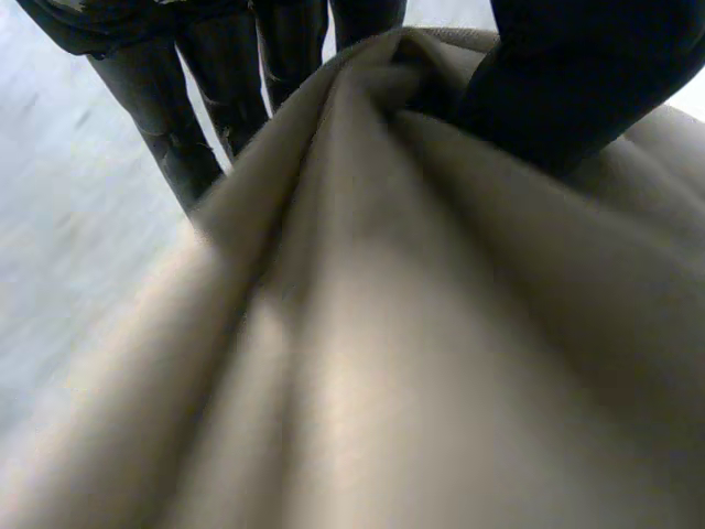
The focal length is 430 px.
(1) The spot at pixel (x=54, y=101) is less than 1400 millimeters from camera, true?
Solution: Yes
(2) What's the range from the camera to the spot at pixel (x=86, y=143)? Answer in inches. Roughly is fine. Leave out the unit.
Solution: 22
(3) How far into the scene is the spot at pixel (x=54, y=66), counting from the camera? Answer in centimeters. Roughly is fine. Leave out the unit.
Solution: 54
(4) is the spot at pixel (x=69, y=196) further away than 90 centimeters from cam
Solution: No
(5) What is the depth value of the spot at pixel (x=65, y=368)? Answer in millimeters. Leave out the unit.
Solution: 555
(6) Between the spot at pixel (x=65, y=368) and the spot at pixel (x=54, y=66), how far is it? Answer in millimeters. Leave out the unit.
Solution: 386
